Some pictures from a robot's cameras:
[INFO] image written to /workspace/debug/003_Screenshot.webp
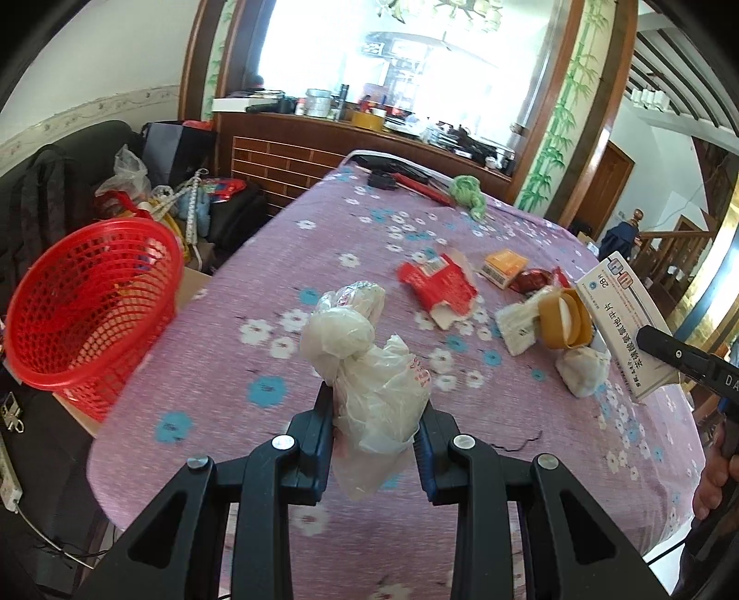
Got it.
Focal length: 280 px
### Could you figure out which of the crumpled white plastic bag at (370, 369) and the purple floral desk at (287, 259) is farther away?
purple floral desk

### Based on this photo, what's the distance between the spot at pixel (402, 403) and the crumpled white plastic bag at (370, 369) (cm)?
1.6

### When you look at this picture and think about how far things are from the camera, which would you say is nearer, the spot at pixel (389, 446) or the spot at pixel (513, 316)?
spot at pixel (389, 446)

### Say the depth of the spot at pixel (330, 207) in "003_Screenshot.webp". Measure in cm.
40.4

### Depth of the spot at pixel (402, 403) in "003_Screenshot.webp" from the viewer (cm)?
9.2

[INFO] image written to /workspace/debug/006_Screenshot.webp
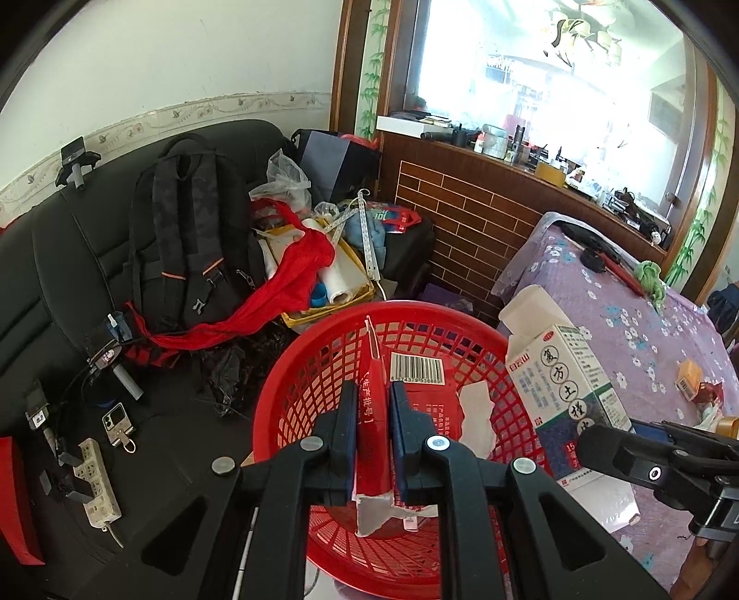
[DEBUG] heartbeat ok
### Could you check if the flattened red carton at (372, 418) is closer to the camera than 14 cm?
Yes.

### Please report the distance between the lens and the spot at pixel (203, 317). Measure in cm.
56.4

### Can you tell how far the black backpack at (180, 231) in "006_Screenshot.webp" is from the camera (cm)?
51.6

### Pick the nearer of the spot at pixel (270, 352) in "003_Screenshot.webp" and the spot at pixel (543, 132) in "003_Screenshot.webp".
spot at pixel (270, 352) in "003_Screenshot.webp"

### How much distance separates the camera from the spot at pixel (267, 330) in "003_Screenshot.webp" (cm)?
21.2

